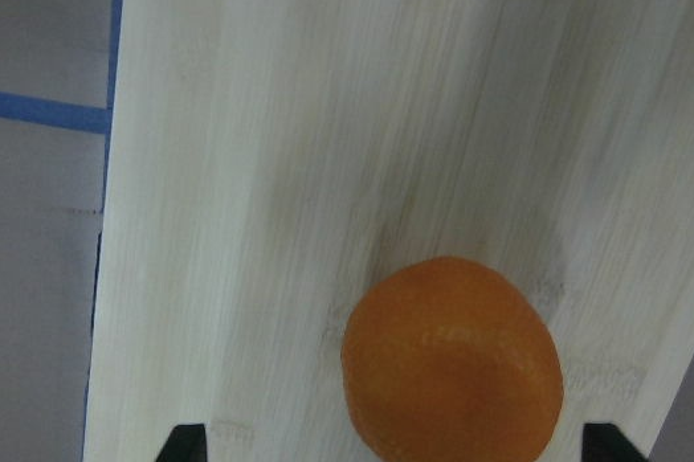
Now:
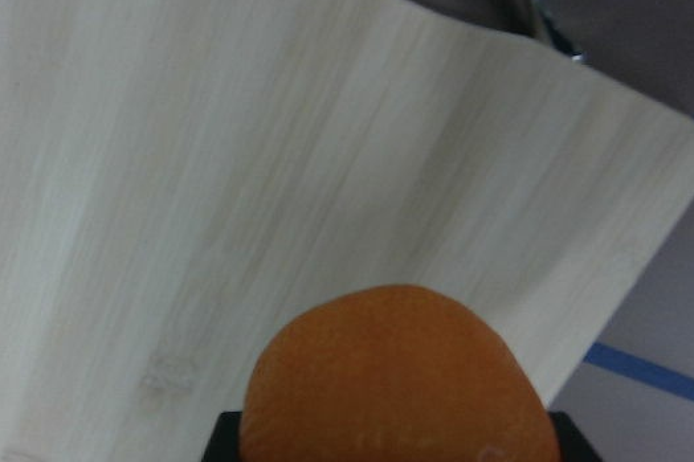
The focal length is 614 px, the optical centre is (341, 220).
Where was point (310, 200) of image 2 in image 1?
[447, 132]
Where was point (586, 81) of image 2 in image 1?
out of view
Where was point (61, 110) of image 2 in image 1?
[222, 94]
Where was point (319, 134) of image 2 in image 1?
[446, 68]
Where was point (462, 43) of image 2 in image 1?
out of view
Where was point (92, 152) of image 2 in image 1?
[251, 127]
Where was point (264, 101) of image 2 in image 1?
[392, 48]
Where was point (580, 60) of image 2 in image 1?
out of view
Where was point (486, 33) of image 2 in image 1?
out of view
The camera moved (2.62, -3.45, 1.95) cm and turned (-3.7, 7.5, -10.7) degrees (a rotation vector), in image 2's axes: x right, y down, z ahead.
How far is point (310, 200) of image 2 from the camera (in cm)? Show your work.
Match in image 1: (447, 132)
Lens distortion: small
With the camera's turn undone = (447, 132) rotated by (3.7, -7.5, 10.7) degrees = (385, 107)
Shift in y = 107 - 200 = -93 px
Pixels from centre = 107 - 220 = -113 px
Depth = (focal length * move down - pixels from centre * move ahead) / shift = (614 * (-3.45) - (-113) * 1.95) / (-93) = (-2118.3 - (-220.35)) / (-93) = -1897.95 / (-93) = 20.4 cm
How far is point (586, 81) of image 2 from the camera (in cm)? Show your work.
Match in image 1: out of view, so can't triangulate
Estimated depth: about 19.5 cm
